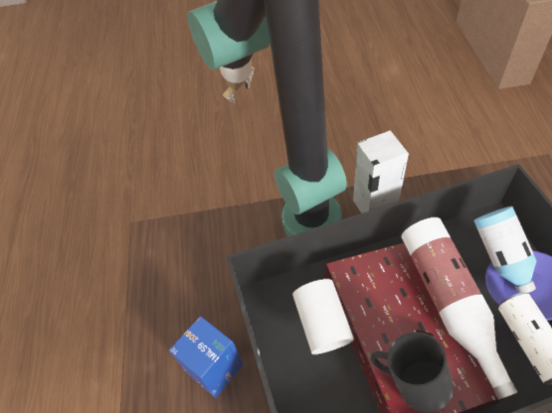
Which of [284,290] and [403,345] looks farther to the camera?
[284,290]

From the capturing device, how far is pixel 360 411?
0.80 metres

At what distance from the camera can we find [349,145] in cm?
200.5

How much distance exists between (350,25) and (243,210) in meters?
1.78

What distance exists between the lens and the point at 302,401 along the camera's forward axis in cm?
82.0

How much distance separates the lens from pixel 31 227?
189.9cm

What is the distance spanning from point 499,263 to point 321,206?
1.098 ft

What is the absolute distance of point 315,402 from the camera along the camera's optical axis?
2.681ft

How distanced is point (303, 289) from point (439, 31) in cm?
207.3

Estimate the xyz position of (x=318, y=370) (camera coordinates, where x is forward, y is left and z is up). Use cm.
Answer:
(84.8, -7.6, -29.2)

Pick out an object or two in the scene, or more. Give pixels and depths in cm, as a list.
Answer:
- bottle (508, 247): 80.0 cm
- box (379, 172): 89.3 cm

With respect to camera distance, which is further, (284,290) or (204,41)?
(284,290)

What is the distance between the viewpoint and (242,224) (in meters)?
1.05

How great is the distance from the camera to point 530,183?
904 millimetres

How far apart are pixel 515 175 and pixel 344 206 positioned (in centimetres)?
35.1

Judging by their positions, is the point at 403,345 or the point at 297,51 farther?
the point at 403,345

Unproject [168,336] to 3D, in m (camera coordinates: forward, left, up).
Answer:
(0.915, 0.204, -0.247)

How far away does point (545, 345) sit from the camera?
27.90 inches
